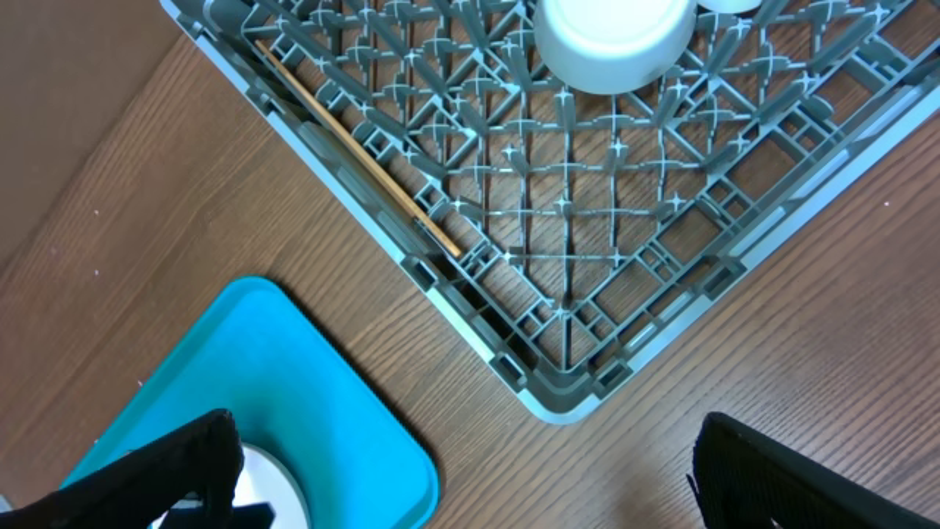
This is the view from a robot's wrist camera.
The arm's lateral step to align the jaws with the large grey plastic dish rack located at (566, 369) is 82 mm right.
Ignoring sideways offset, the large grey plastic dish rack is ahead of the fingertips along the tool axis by 253 mm.
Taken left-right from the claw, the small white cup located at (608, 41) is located 93 mm right.
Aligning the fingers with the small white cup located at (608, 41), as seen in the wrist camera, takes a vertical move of 74 mm up.
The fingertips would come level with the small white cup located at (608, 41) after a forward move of 276 mm.
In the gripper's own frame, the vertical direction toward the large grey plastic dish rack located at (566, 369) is down.
